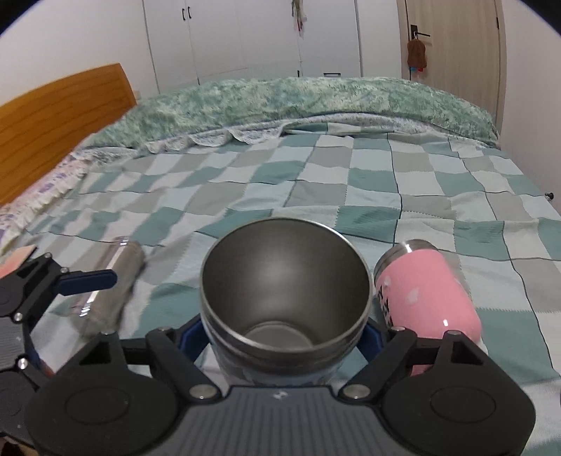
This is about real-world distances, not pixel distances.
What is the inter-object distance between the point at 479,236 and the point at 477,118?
661mm

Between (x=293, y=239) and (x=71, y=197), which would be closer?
(x=293, y=239)

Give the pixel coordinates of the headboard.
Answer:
(59, 119)

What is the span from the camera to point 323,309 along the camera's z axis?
139 millimetres

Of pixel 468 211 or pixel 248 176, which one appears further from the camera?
pixel 248 176

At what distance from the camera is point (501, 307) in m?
0.23

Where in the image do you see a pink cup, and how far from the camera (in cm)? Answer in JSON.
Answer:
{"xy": [426, 291], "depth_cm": 19.1}

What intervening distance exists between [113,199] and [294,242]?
652 mm

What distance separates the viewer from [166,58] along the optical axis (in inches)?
63.90

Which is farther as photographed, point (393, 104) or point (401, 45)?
point (401, 45)

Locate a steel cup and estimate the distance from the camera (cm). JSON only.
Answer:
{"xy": [127, 270], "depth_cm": 31.2}

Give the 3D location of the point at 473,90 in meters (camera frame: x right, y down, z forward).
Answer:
(1.450, -1.232, 1.301)

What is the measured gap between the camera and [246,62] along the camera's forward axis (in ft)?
5.26

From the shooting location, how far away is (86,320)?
23.4 centimetres

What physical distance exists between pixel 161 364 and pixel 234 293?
0.230 feet

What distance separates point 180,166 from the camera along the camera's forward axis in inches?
26.43

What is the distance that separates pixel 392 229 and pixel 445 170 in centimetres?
30.3

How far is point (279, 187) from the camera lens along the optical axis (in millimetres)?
479

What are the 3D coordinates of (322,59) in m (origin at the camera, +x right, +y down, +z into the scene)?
(0.278, -1.387, 1.493)

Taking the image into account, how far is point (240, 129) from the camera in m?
0.77
